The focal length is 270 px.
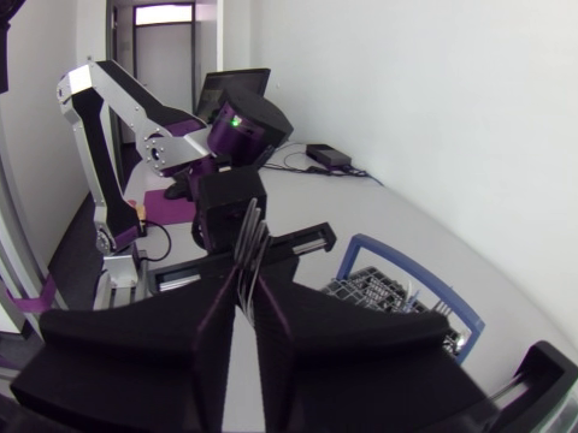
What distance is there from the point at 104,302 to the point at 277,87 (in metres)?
1.978

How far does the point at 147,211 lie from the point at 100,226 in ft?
1.257

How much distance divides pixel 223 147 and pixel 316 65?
145.7cm

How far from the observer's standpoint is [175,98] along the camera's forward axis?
387.6 cm

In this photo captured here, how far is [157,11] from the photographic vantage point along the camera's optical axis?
313.1 centimetres

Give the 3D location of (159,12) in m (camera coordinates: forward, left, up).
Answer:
(3.159, 1.973, 3.337)

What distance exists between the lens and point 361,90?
1.121 meters

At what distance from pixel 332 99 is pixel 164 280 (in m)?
1.365

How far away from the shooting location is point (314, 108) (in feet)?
4.998

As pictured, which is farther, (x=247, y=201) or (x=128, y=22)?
(x=128, y=22)

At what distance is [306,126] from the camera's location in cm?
165.7

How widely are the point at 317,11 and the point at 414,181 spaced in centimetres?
112.4

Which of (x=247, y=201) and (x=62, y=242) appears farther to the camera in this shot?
(x=62, y=242)

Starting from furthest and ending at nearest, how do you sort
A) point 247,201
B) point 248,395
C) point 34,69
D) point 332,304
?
point 34,69 → point 248,395 → point 247,201 → point 332,304

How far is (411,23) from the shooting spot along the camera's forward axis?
74.8 cm

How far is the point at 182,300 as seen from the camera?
60mm

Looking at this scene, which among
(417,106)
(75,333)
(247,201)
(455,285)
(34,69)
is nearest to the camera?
(75,333)

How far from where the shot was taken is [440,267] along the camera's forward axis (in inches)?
25.12

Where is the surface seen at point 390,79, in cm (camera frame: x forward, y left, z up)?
(94.1, -42.3, 52.9)

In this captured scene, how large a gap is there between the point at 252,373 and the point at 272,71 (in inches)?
85.07

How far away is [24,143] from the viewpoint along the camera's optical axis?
3.726 ft

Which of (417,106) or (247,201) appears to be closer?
(247,201)

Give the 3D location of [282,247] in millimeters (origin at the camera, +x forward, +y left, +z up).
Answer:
(223, 5, -25)
